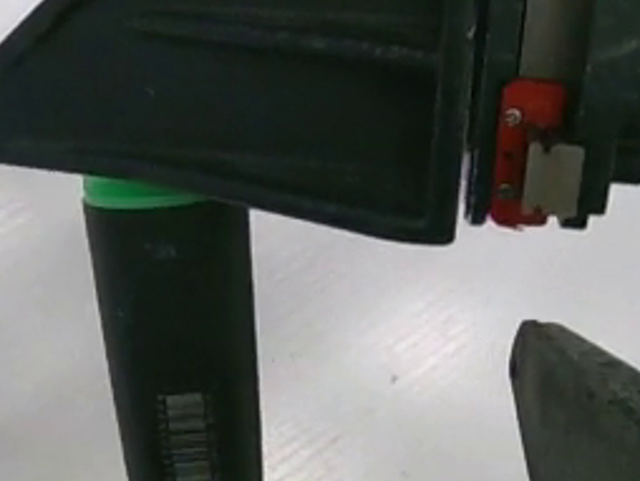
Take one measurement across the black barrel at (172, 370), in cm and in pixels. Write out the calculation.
Real size ~ 2.5 cm
Opposite edges: (110, 377), (255, 361)
Size in pixels = sqrt((255 - 110)**2 + (377 - 361)**2) = 146 px
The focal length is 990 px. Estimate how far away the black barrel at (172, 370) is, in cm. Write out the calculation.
Depth = focal length * real size / size in pixels = 990 * 2.5 / 146 = 17.0 cm
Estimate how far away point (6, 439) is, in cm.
28.8
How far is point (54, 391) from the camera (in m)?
0.296
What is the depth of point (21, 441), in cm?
28.9
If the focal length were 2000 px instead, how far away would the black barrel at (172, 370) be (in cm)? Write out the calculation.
Depth = focal length * real size / size in pixels = 2000 * 2.5 / 146 = 34.2 cm
